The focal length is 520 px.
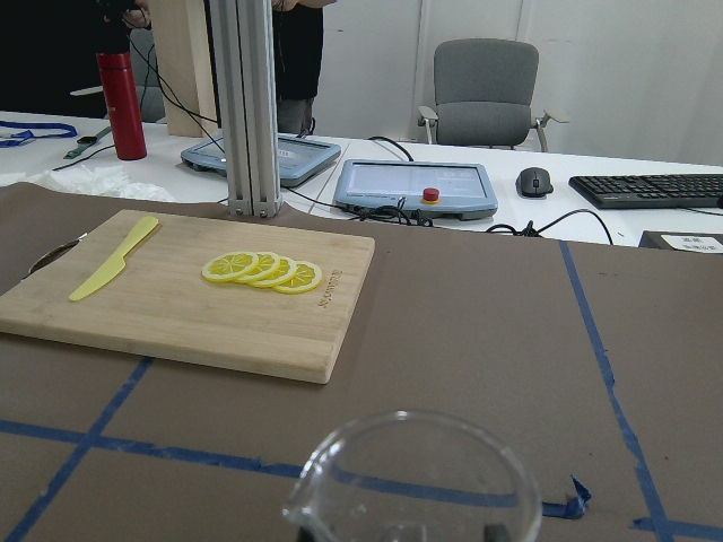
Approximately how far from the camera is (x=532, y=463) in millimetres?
374

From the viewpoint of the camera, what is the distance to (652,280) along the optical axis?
59.5 centimetres

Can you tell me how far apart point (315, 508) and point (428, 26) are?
2.333 metres

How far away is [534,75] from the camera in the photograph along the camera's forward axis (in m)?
2.198

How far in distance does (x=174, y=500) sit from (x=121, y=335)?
171mm

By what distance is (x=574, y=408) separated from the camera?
16.59 inches

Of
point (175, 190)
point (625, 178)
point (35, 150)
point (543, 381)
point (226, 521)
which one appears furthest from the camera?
point (35, 150)

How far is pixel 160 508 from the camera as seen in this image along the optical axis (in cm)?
33.5

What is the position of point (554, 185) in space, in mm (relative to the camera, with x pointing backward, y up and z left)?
(-1109, 177, -406)

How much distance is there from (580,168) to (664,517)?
997 millimetres

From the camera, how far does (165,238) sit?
60.5 centimetres

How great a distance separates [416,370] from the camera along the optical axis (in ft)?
1.487

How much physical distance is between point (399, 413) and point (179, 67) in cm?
112.7

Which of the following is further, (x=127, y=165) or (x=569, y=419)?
(x=127, y=165)

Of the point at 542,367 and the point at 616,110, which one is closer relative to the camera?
the point at 542,367

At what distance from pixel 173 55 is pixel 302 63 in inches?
18.38

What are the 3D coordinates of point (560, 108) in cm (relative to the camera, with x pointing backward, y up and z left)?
(-241.1, 74.1, -91.4)

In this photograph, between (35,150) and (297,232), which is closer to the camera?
(297,232)

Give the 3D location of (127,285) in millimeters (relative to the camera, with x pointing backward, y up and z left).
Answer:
(-520, -16, 235)

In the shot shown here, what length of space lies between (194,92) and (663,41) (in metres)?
2.013

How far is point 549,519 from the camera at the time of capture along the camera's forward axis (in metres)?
0.337

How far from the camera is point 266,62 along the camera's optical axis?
0.589 m

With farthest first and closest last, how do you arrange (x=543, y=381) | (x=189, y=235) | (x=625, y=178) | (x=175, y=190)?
1. (x=625, y=178)
2. (x=175, y=190)
3. (x=189, y=235)
4. (x=543, y=381)
